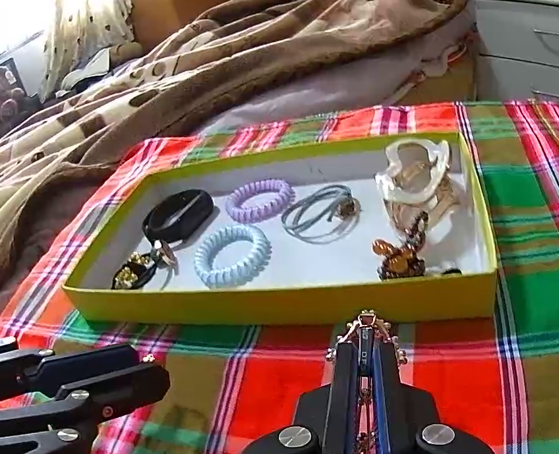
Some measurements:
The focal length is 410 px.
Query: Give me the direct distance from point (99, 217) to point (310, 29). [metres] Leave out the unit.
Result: 0.865
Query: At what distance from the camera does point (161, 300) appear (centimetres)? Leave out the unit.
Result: 23.0
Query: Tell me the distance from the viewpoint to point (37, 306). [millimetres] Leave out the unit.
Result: 313
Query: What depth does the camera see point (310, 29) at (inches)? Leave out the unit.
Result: 40.6
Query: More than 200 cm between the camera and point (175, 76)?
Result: No
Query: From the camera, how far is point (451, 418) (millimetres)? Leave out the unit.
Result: 149
